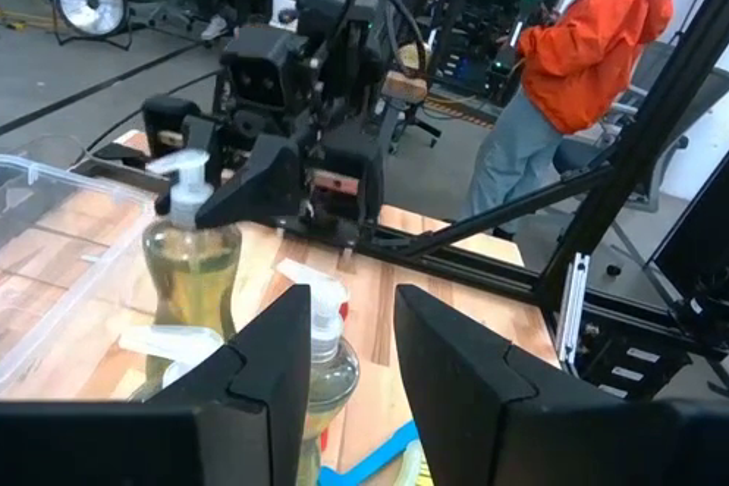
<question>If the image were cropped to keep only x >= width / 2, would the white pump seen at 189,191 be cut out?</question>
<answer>Yes</answer>
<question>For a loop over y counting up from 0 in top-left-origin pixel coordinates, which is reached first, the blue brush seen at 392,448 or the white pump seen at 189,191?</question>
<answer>The white pump</answer>
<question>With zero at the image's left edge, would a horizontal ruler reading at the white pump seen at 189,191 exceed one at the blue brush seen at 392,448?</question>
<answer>No</answer>
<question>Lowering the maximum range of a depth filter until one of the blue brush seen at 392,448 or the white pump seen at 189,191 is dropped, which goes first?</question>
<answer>The blue brush</answer>
